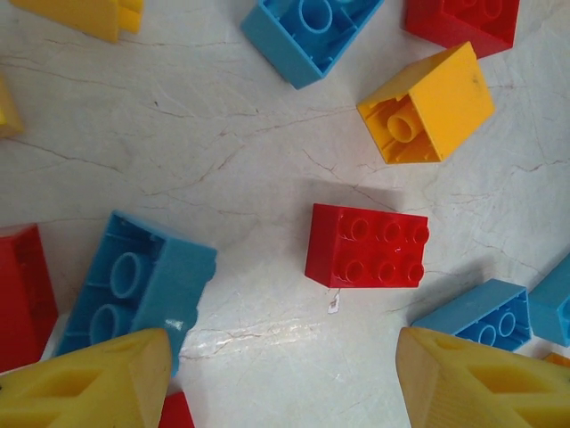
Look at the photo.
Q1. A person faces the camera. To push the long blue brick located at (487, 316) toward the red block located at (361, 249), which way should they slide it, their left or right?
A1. right

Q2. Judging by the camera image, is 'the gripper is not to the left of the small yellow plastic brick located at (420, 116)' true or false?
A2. false

